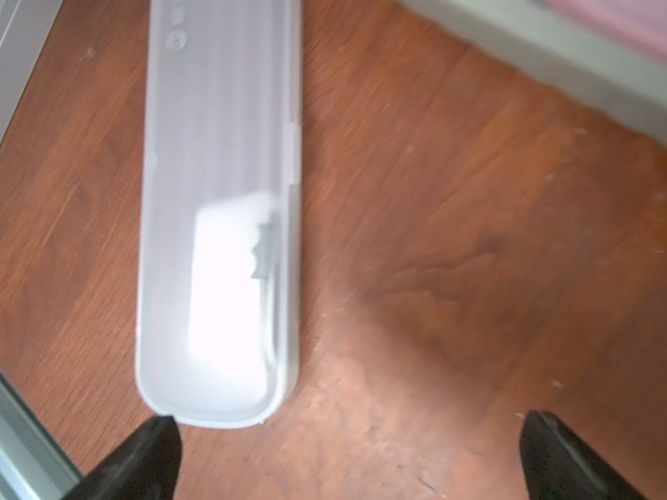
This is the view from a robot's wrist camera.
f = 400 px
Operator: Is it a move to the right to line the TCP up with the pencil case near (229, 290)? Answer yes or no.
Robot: No
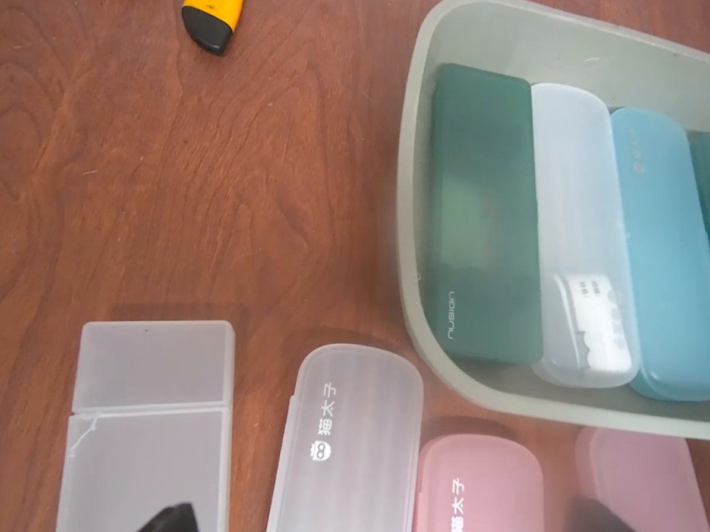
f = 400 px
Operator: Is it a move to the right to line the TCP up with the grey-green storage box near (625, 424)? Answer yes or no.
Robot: Yes
